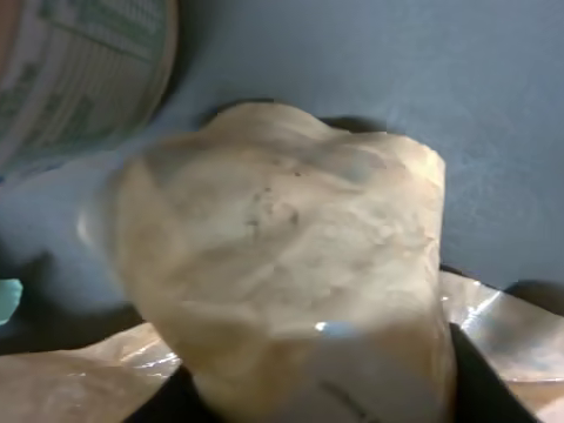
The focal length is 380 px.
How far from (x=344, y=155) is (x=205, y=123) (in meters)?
0.032

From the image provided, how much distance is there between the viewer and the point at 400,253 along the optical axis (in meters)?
0.071

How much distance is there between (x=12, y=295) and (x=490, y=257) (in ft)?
0.367

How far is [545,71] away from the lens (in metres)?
0.080

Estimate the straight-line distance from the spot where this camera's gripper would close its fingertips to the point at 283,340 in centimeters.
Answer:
3.1

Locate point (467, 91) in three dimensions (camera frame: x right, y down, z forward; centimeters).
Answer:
(4.2, -2.7, 8.2)

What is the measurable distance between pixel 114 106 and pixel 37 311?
0.203 ft

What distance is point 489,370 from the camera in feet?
0.222

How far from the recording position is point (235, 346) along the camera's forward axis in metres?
0.068

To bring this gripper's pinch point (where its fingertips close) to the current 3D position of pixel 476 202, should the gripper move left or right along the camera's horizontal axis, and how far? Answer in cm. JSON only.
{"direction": "right", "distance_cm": 4.0}

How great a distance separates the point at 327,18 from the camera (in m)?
0.081

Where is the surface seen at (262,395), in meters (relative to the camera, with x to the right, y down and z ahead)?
(-0.003, 0.032, 0.065)

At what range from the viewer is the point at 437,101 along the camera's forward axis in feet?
0.273

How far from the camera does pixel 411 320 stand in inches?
2.67

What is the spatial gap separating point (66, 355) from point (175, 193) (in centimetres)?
5.8

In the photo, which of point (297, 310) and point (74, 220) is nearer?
point (297, 310)

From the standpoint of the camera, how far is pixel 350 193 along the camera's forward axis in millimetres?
73

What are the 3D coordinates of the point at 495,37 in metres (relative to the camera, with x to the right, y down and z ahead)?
(0.047, -0.038, 0.079)

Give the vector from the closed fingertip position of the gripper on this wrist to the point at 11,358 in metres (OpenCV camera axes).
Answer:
(-0.075, 0.003, 0.007)

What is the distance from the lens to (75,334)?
10.1 centimetres

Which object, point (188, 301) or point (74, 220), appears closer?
point (188, 301)

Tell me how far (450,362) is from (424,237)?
0.082 ft
